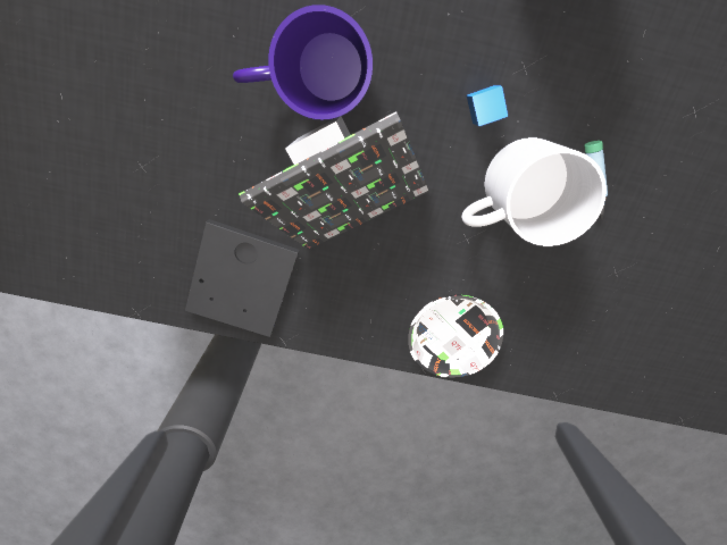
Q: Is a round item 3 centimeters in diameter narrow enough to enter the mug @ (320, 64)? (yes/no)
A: yes
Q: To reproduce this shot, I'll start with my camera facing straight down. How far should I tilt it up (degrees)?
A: 23
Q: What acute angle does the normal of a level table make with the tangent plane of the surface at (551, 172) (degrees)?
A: 90
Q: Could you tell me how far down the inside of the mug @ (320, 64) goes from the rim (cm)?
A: 10
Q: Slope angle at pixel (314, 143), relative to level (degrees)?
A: 1
